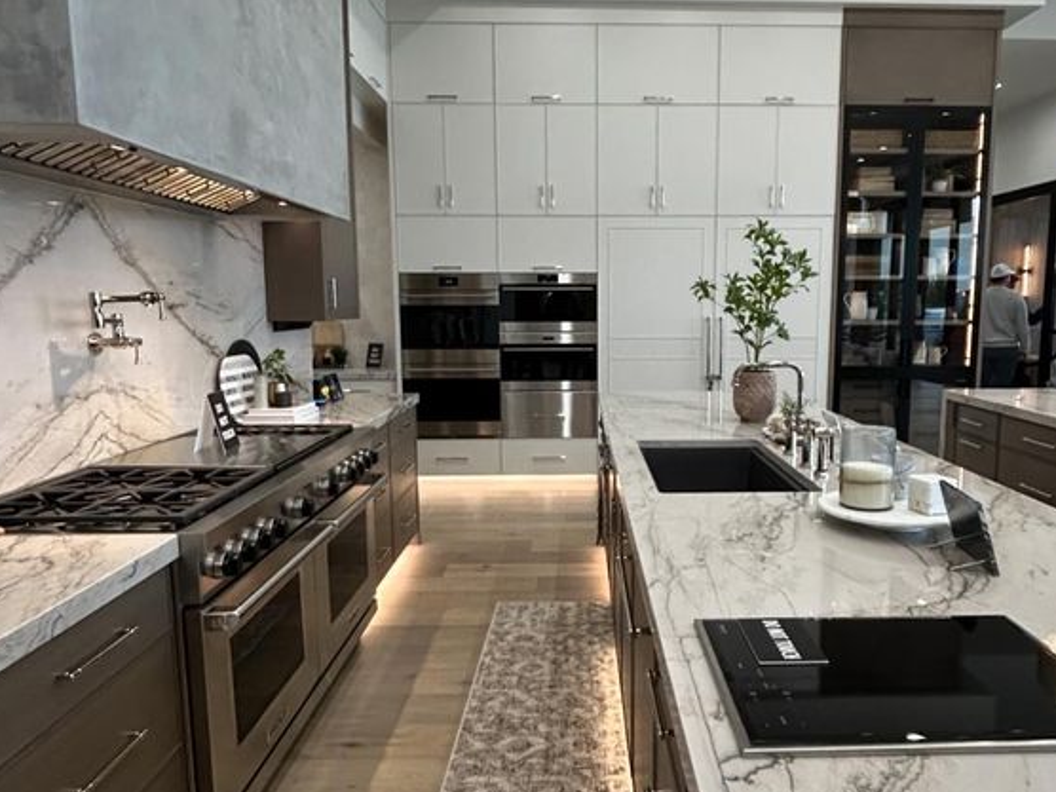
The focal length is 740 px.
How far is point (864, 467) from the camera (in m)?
1.555
